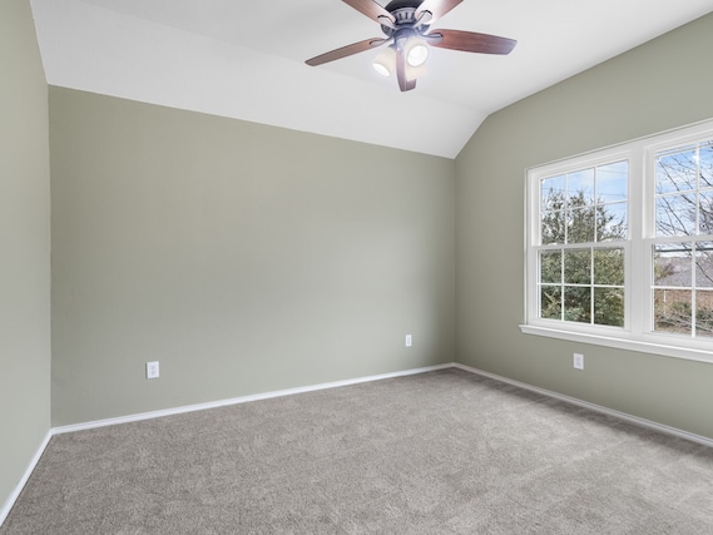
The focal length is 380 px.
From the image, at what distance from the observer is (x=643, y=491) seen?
187cm

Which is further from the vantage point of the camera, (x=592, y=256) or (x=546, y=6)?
(x=592, y=256)

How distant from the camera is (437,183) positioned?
4181 millimetres

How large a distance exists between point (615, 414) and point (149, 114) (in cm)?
409

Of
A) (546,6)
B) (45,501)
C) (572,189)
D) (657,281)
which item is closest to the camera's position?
(45,501)

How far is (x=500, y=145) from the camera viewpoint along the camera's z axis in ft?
12.2

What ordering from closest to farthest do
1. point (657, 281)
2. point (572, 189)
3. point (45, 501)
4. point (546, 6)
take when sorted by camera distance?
point (45, 501) < point (546, 6) < point (657, 281) < point (572, 189)

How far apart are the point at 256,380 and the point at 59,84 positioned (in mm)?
2527

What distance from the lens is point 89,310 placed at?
2606 mm

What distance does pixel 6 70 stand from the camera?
1758mm

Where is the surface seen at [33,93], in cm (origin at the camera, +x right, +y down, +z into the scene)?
(-184, -99, 216)

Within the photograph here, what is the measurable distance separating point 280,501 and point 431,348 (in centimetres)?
263

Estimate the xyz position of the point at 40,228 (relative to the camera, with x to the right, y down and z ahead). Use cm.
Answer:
(-190, -23, 229)

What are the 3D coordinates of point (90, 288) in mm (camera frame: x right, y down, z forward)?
(-1830, 146, 2612)

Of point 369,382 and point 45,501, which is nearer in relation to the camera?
point 45,501

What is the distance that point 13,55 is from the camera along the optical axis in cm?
184

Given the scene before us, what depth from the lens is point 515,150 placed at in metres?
3.58

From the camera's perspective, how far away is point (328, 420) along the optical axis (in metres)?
2.76

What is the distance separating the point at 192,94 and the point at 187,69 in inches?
7.5

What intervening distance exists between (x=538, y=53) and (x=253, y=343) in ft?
10.2

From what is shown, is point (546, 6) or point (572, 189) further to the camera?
point (572, 189)

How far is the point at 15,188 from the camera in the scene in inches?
72.8

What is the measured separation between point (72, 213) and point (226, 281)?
3.66 feet
